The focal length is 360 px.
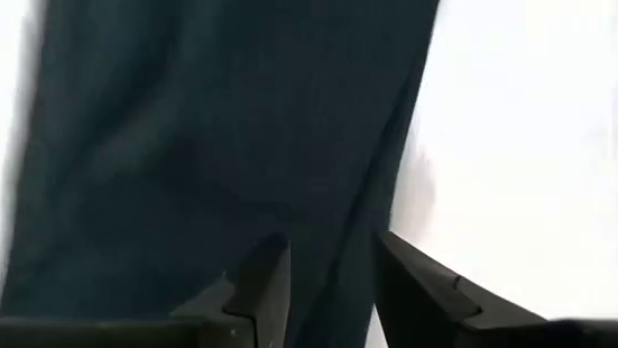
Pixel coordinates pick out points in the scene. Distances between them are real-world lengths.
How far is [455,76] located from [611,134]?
0.255 feet

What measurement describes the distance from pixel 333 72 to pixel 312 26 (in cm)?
2.8

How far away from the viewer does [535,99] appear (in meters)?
0.19

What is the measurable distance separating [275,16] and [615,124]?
0.594 feet

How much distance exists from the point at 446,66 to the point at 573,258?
0.379ft

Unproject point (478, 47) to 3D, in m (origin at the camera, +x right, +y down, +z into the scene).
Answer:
(0.088, -0.066, 0.194)

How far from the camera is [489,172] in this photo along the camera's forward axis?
192 millimetres

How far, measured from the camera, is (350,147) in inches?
7.94

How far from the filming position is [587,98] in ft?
0.60

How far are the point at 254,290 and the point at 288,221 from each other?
5.48 inches

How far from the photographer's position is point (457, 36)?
196mm

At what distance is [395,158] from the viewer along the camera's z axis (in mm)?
199

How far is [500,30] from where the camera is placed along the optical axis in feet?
0.63

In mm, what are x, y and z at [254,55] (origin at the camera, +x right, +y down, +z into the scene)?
(-32, -68, 209)

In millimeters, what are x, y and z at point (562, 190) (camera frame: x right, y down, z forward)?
(126, 8, 185)

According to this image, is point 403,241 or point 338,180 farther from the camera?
point 338,180

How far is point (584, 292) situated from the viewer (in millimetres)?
181

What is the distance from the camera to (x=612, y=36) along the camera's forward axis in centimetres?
18.2

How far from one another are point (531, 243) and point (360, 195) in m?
0.09

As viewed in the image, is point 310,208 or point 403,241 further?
point 310,208
